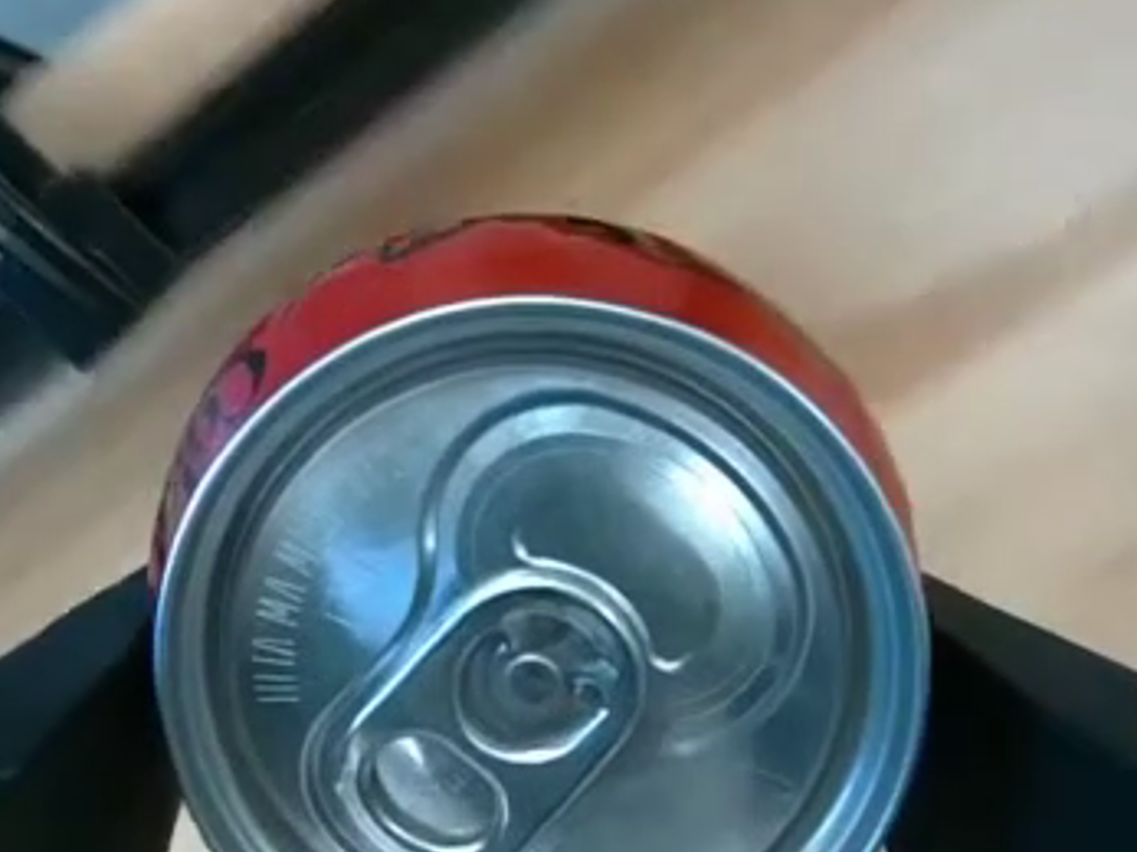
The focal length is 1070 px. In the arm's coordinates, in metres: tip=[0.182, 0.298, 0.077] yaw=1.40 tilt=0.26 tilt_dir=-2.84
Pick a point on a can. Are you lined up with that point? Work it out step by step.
Can: at (545, 614)
Going straight down, the gripper lands at: (515, 610)
Offset right in the picture ≈ 0.004 m
Offset up in the picture ≈ 0.009 m
Picture right, in the arm's axes = (cos(yaw), sin(yaw)) = (cos(1.40), sin(1.40)) = (0.170, 0.985)
Picture up, in the arm's axes = (-sin(yaw), cos(yaw)) = (-0.985, 0.170)
Move = offset right × picture right + offset up × picture up = 0.004 × (0.170, 0.985) + 0.009 × (-0.985, 0.170) = (-0.008, 0.005) m
Target = tip + move = (0.182, 0.298) + (-0.008, 0.005) = (0.174, 0.303) m
Distance to move = √((-0.008)² + 0.005²) = 0.009 m
Lined up (within 0.02 m)? 0.009 < 0.02, so yes
